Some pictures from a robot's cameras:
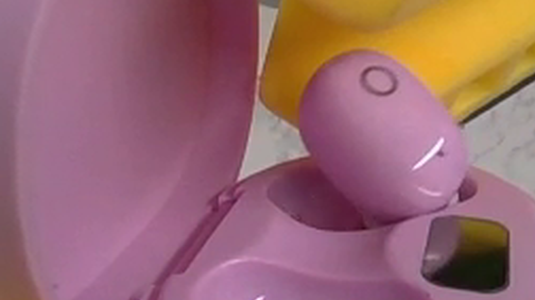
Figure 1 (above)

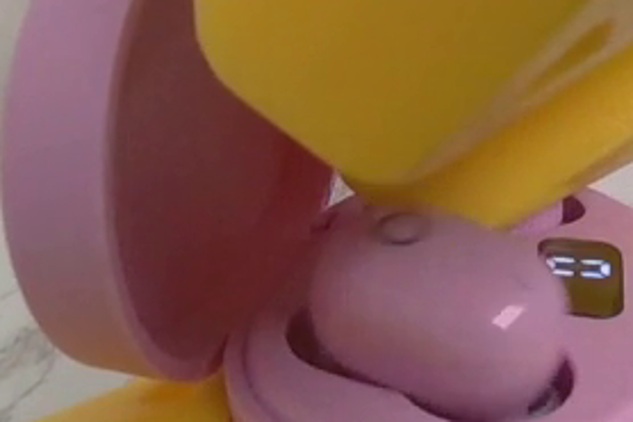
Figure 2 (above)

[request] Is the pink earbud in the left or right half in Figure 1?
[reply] right
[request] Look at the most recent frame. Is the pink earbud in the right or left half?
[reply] right
